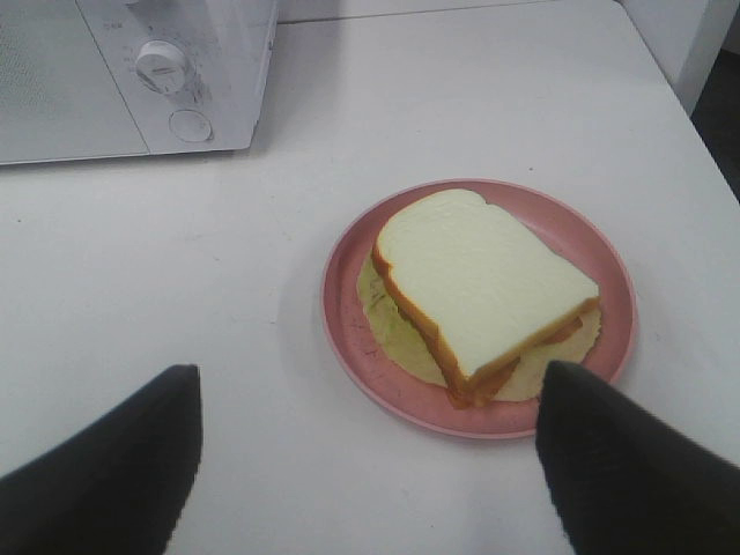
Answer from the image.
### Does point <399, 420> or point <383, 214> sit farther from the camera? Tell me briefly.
Point <383, 214> is further.

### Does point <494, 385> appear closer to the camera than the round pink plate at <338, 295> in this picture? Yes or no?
yes

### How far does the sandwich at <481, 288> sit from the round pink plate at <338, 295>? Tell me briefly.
Somewhere around 10.8 centimeters.

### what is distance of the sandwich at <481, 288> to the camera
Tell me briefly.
Depth: 36.4 centimeters.

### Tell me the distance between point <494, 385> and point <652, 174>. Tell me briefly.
Just about 26.2 centimeters.

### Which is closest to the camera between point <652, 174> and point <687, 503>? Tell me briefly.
I'd say point <687, 503>.

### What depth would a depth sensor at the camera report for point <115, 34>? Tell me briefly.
Its depth is about 43.8 centimeters.

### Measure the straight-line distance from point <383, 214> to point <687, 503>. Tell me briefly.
About 38.1 centimeters apart.

